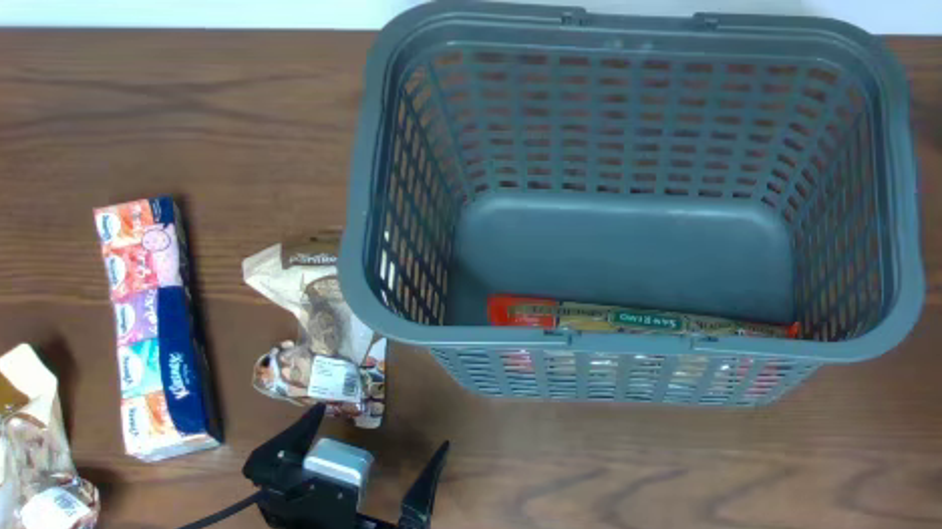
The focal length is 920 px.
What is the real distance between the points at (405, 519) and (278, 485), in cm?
9.7
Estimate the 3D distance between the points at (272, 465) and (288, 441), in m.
0.026
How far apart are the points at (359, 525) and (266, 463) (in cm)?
8.5
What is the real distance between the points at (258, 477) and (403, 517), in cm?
11.6
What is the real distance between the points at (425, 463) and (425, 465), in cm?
0.2
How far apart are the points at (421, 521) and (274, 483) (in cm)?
11.2
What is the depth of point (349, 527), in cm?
67.7
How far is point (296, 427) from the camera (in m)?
0.720
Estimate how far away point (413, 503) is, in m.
0.695
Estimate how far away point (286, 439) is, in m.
0.708
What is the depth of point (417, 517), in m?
0.694
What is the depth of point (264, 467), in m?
0.686
